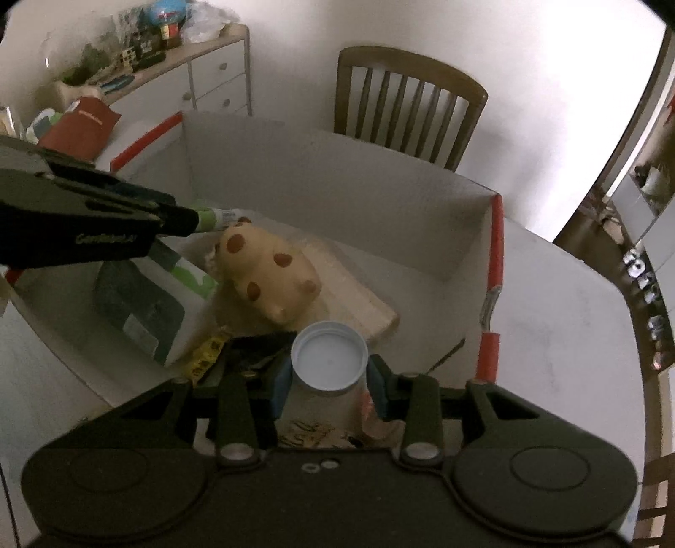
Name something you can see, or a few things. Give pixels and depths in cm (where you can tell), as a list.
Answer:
- pale flat block (355, 295): 22.8 cm
- spotted yellow plush toy (270, 270): 18.3 cm
- wooden chair (415, 69): 72.9 cm
- green-and-white pack (156, 295): 18.5 cm
- red bag (80, 127)
- white-capped jar (329, 358): 15.0 cm

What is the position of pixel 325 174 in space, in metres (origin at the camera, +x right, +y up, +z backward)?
(-0.004, 0.089, -0.235)

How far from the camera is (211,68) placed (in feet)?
2.333

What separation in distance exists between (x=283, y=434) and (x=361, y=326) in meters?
0.090

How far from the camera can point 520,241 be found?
0.323 meters

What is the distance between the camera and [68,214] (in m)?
0.070

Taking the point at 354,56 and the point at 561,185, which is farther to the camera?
the point at 561,185

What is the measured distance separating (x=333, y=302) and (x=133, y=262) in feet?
0.475

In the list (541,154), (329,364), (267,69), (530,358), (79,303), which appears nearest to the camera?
(329,364)

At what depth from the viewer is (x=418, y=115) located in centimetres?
85.3

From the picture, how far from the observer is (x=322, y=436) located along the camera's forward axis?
172 millimetres

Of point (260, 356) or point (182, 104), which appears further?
point (182, 104)

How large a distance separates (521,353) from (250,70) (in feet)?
3.795

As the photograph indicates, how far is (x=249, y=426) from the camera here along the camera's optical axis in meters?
0.066

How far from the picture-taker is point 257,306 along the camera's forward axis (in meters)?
0.187

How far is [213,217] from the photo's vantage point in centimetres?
21.1

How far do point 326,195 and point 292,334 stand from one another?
0.391 feet

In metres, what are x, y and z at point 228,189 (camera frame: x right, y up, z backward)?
(-0.101, 0.096, -0.284)
